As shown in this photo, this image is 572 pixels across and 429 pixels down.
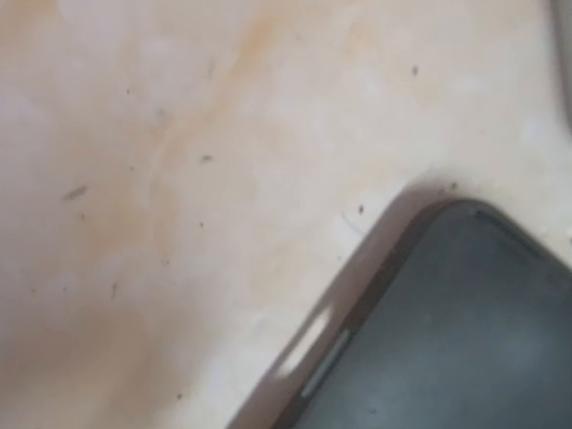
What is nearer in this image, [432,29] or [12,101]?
[12,101]

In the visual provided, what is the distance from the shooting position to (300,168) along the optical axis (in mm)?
143

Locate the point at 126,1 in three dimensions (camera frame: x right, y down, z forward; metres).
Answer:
(-0.040, -0.050, 0.133)

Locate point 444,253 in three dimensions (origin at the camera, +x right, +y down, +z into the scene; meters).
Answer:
(0.038, 0.009, 0.149)

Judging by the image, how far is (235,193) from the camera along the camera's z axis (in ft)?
0.46

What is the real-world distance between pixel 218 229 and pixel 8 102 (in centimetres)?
6.0

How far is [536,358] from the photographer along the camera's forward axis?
6.16 inches

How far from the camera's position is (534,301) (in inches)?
6.10

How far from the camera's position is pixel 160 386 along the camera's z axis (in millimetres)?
138

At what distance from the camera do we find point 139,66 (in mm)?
134

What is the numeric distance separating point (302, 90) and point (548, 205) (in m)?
0.07

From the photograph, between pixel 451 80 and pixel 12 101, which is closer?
pixel 12 101

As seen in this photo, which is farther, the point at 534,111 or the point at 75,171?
the point at 534,111

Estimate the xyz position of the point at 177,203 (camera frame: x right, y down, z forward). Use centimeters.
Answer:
(-2.8, -0.2, 13.7)

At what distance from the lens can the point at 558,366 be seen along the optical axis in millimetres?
158

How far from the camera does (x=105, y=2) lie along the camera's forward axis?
0.432 feet

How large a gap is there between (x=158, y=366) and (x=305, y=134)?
6.6 cm

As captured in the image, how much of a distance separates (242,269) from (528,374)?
78 millimetres

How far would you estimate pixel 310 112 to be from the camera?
0.14 m

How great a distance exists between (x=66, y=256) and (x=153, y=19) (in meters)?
0.06
